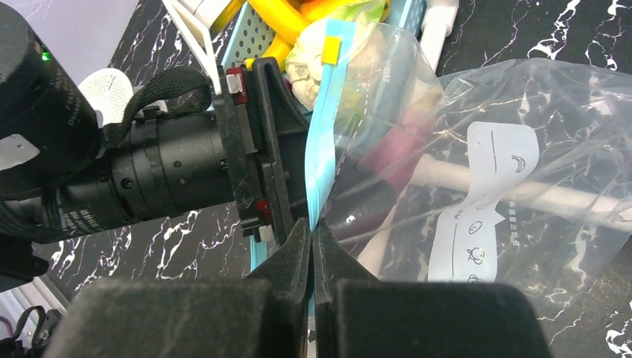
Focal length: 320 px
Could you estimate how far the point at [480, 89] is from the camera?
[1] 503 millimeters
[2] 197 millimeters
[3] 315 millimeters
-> 3
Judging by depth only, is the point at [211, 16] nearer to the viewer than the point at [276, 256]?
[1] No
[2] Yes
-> 1
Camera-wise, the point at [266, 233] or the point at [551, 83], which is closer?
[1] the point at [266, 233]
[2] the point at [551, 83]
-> 1
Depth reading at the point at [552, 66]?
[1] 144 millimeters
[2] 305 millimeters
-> 2
